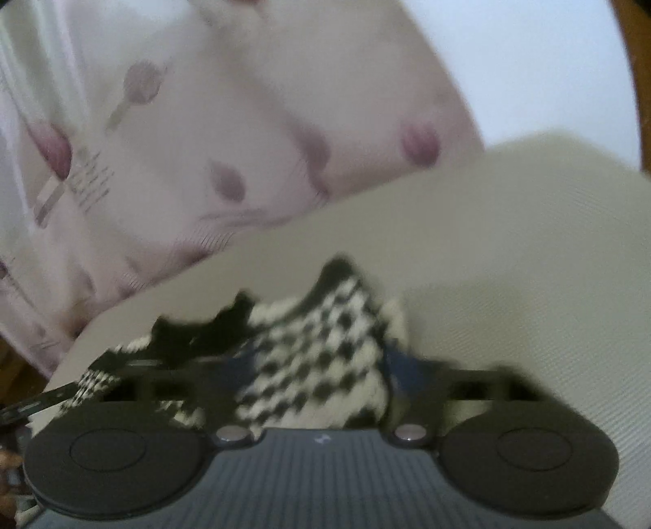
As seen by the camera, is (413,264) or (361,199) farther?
(361,199)

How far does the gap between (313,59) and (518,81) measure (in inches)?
12.20

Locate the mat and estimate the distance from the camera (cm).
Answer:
(509, 285), 19.4 cm

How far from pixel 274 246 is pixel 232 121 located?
203 mm

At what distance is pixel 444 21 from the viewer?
0.282 m

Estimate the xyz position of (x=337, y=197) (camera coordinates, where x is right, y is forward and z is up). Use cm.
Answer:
(3.0, 46.6, 10.9)

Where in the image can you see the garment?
(317, 326)

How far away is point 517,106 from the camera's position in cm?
33.9

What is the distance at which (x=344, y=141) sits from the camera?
400 mm

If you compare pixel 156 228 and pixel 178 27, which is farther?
pixel 156 228

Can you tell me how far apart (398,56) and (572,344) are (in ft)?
1.249

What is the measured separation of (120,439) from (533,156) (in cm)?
43.6

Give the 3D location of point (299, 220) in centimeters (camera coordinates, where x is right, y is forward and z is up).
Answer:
(-2.7, 45.1, 7.0)

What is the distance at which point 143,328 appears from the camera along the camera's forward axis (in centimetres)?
43.0

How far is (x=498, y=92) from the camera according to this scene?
334mm

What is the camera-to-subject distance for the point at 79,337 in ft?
2.050

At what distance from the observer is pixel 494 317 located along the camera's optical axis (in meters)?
0.182

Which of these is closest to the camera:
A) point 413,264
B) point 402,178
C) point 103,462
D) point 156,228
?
point 103,462

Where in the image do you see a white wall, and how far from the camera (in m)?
(529,61), 0.288 m

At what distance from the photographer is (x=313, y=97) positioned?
36.0cm
